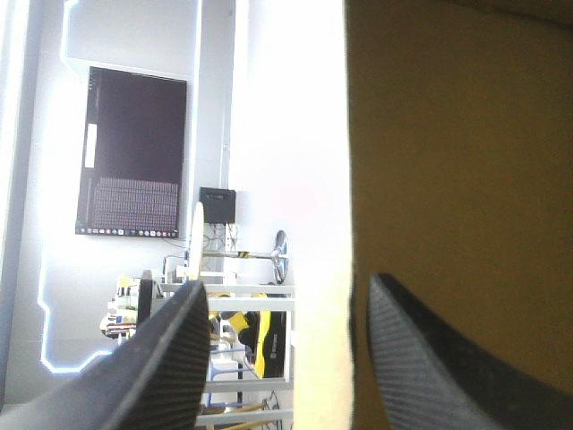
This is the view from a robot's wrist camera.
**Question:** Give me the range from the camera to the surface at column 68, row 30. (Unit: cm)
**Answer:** around 363.2 cm

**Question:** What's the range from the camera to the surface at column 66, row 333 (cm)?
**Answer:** around 350.0 cm

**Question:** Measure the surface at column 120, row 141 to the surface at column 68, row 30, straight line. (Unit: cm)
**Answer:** around 99.1 cm

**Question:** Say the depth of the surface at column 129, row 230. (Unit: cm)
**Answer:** around 361.6 cm

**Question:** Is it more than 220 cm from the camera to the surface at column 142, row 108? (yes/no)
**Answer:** yes

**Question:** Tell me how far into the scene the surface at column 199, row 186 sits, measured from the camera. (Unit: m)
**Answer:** around 3.797 m

